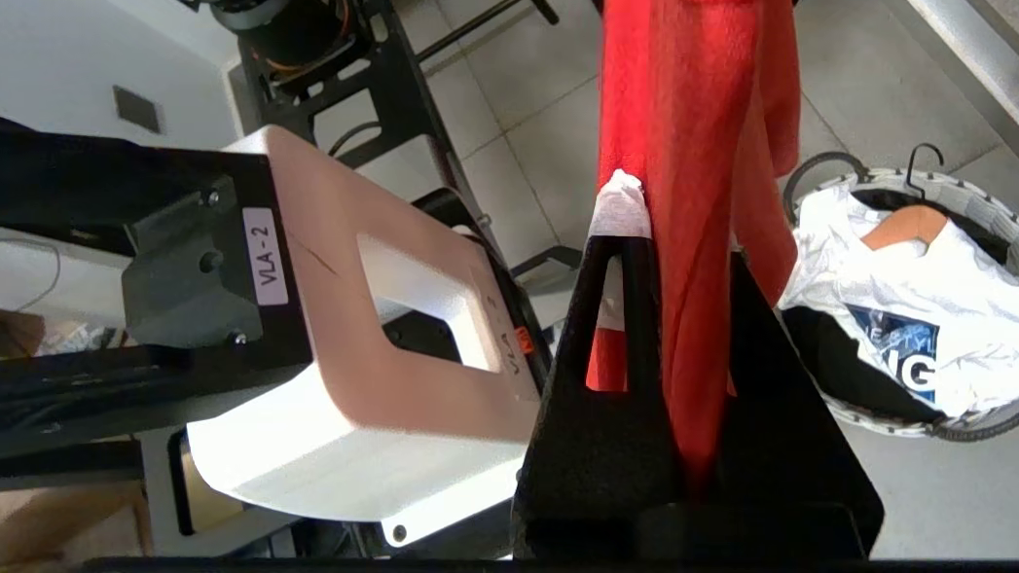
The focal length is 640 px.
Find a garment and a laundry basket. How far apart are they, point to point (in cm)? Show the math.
Garment: at (977, 333), depth ≈ 79.6 cm
Laundry basket: at (956, 195), depth ≈ 87.4 cm
Offset across the image ≈ 17.9 cm
Depth offset = 87.4 − 79.6 = 7.8 cm
Total distance = √(offset across the image² + depth offset²) = √(17.9² + 7.8²) = 19.5 cm
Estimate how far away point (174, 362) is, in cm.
19.4
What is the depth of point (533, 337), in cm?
49.1
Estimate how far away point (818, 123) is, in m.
1.283
